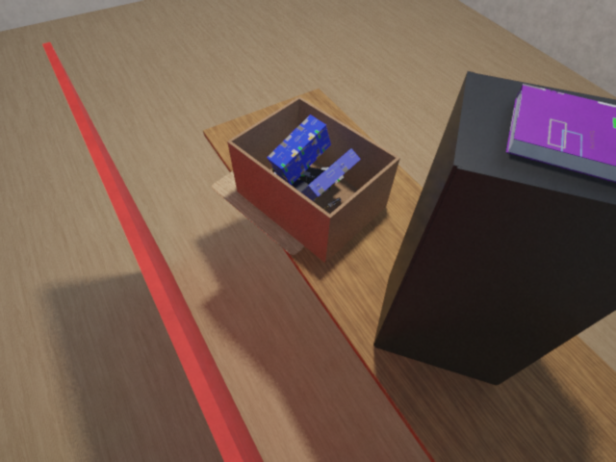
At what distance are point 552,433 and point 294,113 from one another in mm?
1118

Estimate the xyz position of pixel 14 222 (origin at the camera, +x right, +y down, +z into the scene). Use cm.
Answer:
(-160.2, -4.5, 215.1)

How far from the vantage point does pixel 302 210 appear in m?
1.07

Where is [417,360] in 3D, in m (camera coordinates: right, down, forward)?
(0.278, 0.330, 1.002)

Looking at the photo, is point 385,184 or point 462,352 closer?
point 462,352

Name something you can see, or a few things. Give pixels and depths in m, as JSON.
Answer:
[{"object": "box", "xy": [299, 149], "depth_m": 1.073}]

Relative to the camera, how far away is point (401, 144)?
101.31 inches

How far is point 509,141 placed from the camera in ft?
1.70

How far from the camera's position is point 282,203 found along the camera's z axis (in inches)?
44.47

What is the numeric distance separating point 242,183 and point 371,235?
43.9cm

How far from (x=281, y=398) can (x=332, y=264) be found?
0.80 meters

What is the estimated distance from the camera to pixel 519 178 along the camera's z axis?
1.579ft

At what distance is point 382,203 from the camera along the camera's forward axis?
4.080 feet

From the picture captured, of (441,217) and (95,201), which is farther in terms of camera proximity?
(95,201)

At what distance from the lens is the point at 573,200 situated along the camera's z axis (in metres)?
0.47

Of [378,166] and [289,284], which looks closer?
[378,166]

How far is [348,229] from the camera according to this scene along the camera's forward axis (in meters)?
1.15

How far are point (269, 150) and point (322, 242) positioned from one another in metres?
0.40
